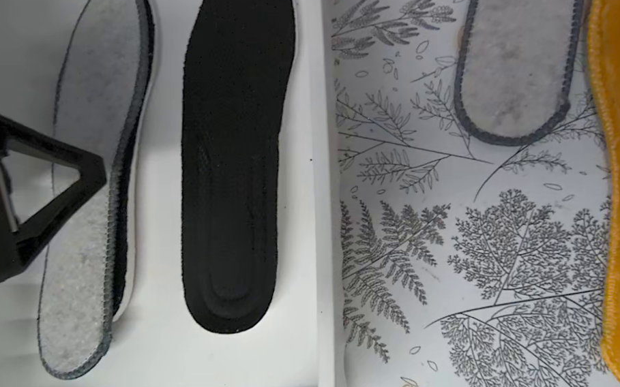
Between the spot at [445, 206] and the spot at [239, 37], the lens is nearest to the spot at [445, 206].
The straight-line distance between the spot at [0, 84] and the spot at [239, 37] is 16.5 centimetres.
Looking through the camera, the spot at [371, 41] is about 29.3 centimetres away.
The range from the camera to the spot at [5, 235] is 20.2 centimetres.
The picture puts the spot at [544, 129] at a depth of 23.9 centimetres.
